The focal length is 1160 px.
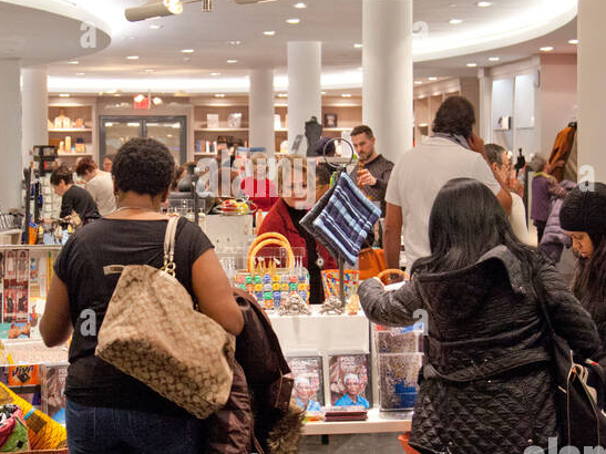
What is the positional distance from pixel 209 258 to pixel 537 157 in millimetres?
10172

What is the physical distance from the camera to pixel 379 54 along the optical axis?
1301 cm

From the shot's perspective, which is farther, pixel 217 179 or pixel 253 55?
pixel 253 55

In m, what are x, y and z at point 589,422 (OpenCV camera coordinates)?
(0.86, 0.59, 3.53)

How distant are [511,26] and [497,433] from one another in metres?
14.8

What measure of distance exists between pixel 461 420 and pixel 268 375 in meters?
0.59

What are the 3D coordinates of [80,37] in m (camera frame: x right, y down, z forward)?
(-3.17, -2.70, 16.38)

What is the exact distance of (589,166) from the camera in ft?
20.6

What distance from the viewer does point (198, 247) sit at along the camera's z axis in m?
3.37

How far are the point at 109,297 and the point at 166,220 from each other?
0.28 metres

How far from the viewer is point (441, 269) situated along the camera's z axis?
3488mm

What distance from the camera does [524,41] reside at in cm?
1689

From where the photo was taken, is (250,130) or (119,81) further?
(119,81)

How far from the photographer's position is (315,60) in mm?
18721

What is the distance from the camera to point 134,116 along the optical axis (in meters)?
31.8

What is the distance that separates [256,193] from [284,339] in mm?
5432

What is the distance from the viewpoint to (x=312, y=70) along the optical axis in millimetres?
18735

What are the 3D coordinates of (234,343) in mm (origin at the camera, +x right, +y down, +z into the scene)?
(-205, 348, 3444)

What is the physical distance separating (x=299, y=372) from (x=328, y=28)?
43.1 feet

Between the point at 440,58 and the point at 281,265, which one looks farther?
the point at 440,58

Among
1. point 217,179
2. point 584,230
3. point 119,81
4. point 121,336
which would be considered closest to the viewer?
point 121,336

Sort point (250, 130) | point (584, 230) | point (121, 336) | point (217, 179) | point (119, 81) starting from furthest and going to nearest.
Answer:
1. point (119, 81)
2. point (250, 130)
3. point (217, 179)
4. point (584, 230)
5. point (121, 336)

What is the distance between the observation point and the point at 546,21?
16.0 m
